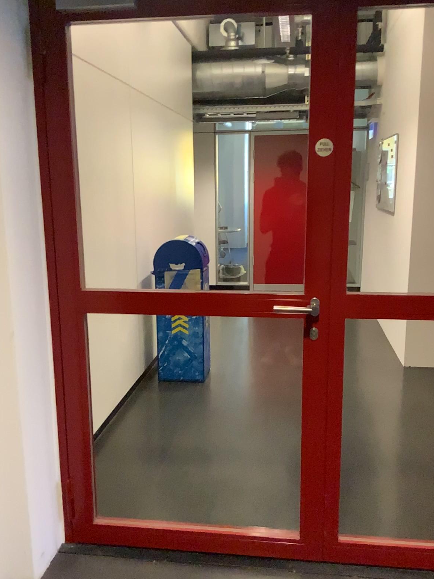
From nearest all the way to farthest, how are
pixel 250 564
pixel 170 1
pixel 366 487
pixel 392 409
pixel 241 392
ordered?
1. pixel 170 1
2. pixel 250 564
3. pixel 366 487
4. pixel 392 409
5. pixel 241 392

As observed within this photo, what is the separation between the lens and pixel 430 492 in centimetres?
285

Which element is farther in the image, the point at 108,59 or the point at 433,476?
the point at 108,59

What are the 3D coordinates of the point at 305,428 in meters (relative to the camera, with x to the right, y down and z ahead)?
(0.34, 0.53, 2.25)

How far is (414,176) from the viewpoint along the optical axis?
183 inches

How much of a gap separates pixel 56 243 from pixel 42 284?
6.7 inches

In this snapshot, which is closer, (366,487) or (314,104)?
(314,104)

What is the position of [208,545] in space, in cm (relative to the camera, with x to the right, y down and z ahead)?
(-3, 104, 238)

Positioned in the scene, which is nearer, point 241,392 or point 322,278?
point 322,278

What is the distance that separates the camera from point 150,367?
468cm

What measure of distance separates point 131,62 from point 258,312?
2641 millimetres

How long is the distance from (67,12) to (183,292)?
3.49 feet

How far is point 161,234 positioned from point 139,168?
0.80 metres

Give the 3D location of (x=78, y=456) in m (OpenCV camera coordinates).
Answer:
(-0.57, 0.69, 2.41)

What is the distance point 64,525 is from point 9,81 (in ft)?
5.73

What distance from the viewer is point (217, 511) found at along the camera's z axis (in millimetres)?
2664

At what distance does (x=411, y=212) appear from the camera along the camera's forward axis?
4705 millimetres

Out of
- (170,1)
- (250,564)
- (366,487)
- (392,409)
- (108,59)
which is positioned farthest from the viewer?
(392,409)

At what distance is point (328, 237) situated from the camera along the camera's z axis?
2.10 meters

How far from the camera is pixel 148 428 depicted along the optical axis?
3652mm

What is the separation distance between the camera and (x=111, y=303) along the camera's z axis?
225cm

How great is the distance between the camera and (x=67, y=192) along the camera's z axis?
221 cm

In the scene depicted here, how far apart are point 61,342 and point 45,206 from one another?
528mm
